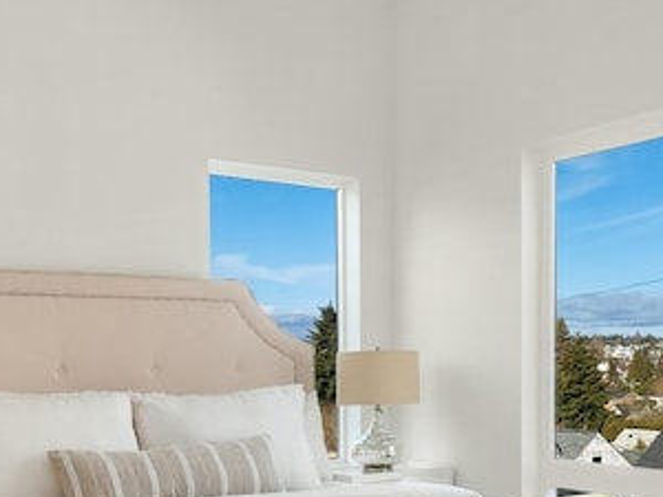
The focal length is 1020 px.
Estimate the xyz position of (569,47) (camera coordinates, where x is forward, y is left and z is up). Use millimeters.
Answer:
(4166, -956, 806)

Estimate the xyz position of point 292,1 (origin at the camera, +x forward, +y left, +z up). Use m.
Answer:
(4.78, 0.18, 1.14)

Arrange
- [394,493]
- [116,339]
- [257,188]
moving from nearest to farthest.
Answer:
[394,493]
[116,339]
[257,188]

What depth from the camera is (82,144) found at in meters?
4.13

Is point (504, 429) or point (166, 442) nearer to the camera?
point (166, 442)

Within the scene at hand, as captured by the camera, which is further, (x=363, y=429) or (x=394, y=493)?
(x=363, y=429)

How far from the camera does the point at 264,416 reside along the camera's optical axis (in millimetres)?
3726

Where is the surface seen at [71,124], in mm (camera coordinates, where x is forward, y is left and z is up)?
(4107, 1038, 492)

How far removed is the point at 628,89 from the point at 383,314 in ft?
5.40

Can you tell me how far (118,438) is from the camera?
3.39 m

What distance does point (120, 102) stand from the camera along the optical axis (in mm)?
4243

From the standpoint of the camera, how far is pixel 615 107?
13.0ft

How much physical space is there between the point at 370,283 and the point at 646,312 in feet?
4.65

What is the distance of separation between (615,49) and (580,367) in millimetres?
1285

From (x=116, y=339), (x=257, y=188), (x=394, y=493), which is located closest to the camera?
(x=394, y=493)

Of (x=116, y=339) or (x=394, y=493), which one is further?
(x=116, y=339)

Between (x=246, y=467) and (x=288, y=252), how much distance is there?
167 cm

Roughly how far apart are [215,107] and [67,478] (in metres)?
1.95

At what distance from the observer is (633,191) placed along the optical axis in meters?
4.05

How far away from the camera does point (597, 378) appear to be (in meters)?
4.15

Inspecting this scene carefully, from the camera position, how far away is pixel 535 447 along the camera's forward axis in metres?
4.32

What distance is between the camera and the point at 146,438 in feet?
11.7

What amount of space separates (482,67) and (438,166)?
50 cm
